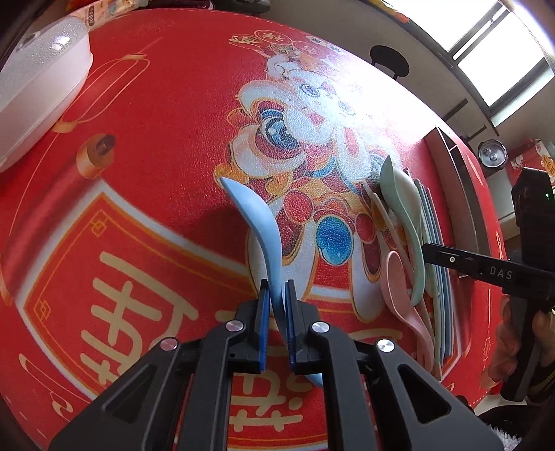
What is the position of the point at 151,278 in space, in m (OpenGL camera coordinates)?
(-0.075, -0.028, -0.110)

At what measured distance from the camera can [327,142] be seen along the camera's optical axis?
0.644 feet

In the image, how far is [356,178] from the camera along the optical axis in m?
0.19

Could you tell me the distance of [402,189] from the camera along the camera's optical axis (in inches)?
7.06

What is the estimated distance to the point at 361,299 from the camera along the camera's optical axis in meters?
0.15

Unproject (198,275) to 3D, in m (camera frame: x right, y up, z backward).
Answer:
(-0.046, -0.027, -0.121)

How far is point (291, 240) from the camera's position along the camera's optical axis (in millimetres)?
148

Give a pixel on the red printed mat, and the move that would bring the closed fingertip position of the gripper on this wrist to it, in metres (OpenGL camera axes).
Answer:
(156,146), offset (-0.092, 0.101, -0.007)

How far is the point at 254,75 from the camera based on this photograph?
0.669 feet

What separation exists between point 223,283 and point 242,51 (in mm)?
304

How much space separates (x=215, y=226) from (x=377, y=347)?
11.3 centimetres

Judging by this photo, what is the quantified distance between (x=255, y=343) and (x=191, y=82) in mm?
236

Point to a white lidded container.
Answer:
(38,80)

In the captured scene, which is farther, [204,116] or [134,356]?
[204,116]

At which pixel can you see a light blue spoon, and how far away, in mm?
(248, 208), 109 mm

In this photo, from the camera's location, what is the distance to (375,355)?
6.1 centimetres

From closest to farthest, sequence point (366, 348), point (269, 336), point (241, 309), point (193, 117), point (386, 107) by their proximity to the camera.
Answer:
point (366, 348) → point (241, 309) → point (269, 336) → point (193, 117) → point (386, 107)

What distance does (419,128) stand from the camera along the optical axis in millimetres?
319

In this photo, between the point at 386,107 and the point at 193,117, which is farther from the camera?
the point at 386,107

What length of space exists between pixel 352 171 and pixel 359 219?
50 millimetres
